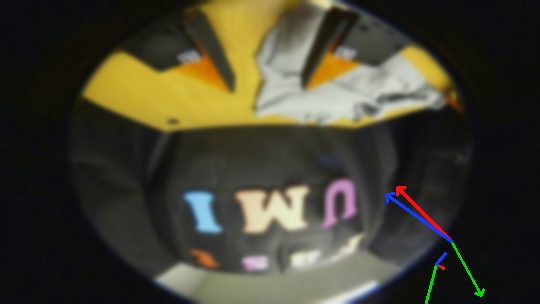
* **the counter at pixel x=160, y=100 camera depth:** 11.0 in
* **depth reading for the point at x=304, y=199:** 25.6 in
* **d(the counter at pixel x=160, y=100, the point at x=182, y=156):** 16.5 in
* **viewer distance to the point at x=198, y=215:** 23.0 in
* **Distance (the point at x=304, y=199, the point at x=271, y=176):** 9.0 in
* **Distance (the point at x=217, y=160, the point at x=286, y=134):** 14.8 in
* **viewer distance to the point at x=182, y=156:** 24.3 in
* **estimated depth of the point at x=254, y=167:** 25.4 in
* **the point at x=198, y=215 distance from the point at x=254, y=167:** 17.8 in
